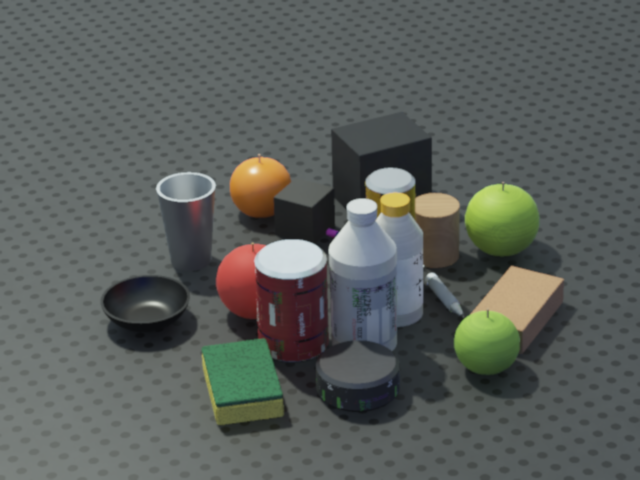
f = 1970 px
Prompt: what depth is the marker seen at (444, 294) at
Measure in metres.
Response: About 2.13 metres

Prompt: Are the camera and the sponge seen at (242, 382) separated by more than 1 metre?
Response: Yes

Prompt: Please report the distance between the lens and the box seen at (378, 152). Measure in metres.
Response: About 2.25 metres

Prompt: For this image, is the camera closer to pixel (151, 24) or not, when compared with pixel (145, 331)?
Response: No

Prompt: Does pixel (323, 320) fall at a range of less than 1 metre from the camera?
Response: No

